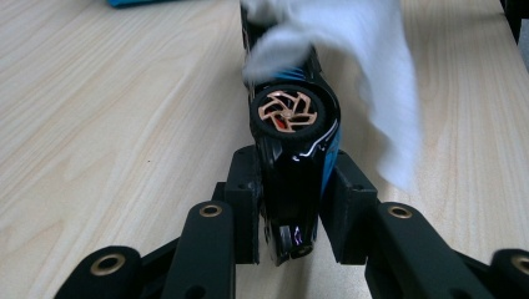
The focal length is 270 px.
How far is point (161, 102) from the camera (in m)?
0.172
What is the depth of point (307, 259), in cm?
11.7
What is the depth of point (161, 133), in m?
0.157
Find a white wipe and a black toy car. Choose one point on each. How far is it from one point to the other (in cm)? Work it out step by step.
White wipe: at (307, 28), depth ≈ 8.0 cm
Black toy car: at (292, 101), depth ≈ 7.6 cm
Gap across the image ≈ 2.3 cm
Depth gap = 8.0 - 7.6 = 0.4 cm
Total distance = √(gap across the image² + depth gap²) = √(2.3² + 0.4²) = 2.3 cm
